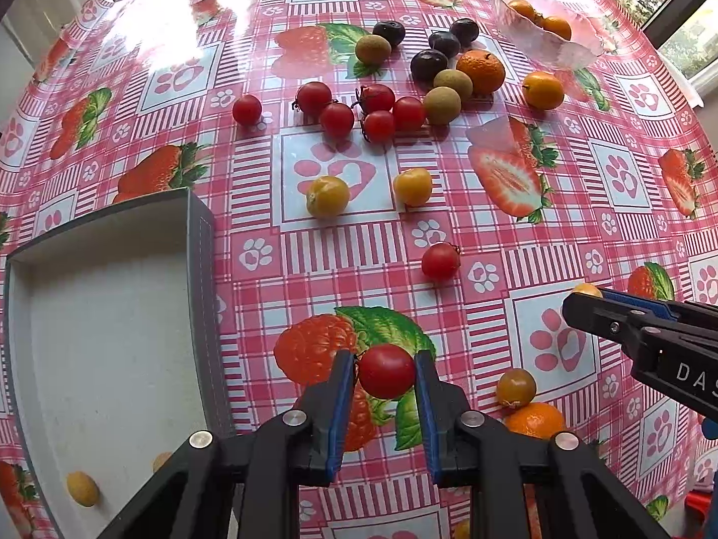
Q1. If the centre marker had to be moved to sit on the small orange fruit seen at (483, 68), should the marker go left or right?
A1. right

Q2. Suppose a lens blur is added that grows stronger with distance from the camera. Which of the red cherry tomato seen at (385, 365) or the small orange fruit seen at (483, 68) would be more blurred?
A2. the small orange fruit

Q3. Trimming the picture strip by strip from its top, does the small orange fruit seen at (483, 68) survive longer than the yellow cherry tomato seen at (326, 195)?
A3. no

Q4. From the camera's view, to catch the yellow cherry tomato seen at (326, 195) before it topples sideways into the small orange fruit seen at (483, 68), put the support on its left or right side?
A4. right

